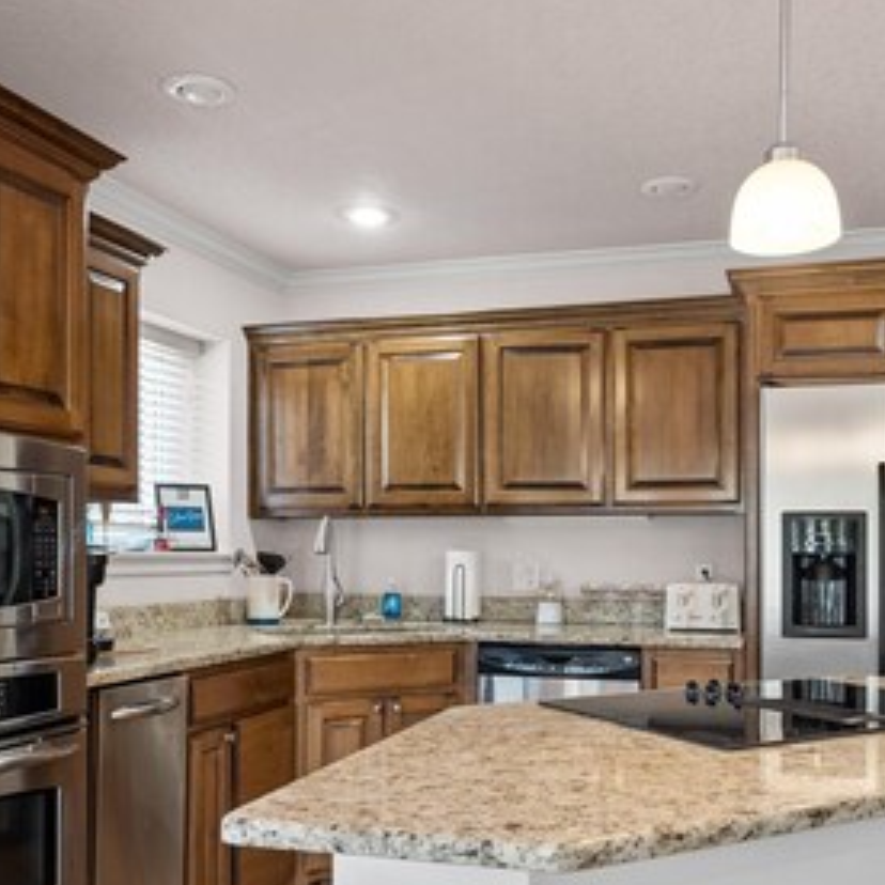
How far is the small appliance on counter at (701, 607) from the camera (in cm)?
412.5
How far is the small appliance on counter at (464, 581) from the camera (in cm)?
450.4
